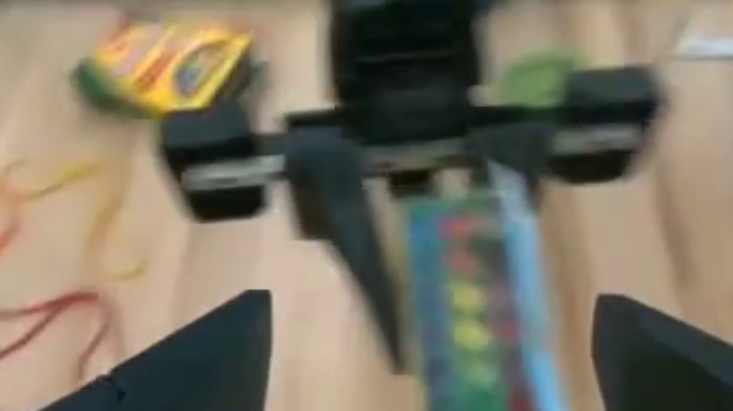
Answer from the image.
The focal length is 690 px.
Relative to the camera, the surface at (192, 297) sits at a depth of 383 mm.
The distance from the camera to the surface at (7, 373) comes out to 363 mm.
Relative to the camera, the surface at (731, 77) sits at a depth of 453 mm.
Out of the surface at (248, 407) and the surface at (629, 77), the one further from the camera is the surface at (629, 77).
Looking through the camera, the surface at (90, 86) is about 450 mm away.
